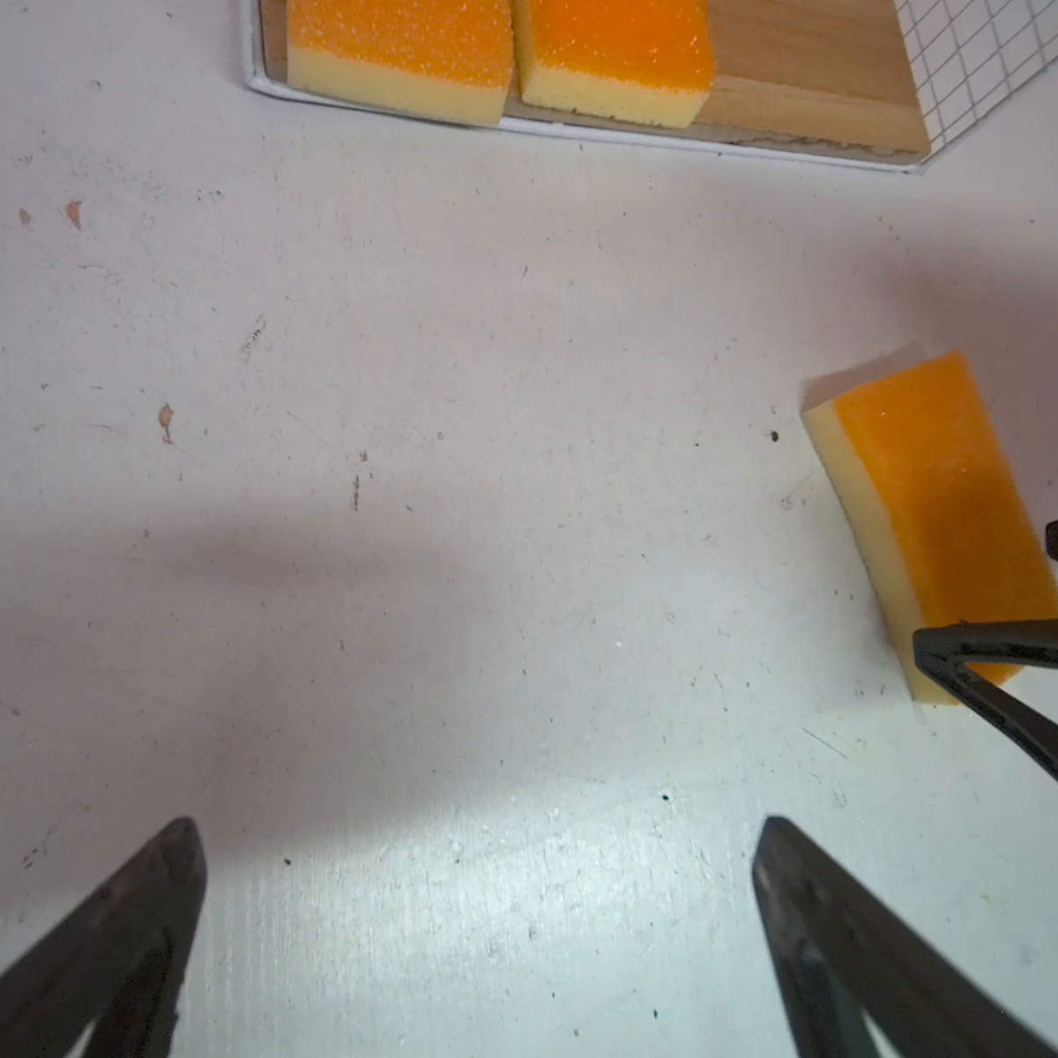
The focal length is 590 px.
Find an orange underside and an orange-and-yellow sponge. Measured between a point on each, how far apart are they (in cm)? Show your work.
Orange underside: pixel (433, 38), depth ≈ 18.1 cm
Orange-and-yellow sponge: pixel (904, 438), depth ≈ 22.7 cm
Gap in the image plane ≈ 20.8 cm
Depth gap = 22.7 - 18.1 = 4.6 cm
Distance = √(gap in the image plane² + depth gap²) = √(20.8² + 4.6²) = 21.3 cm
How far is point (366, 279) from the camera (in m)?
0.20
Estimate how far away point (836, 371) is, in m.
0.25
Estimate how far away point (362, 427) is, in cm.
18.6
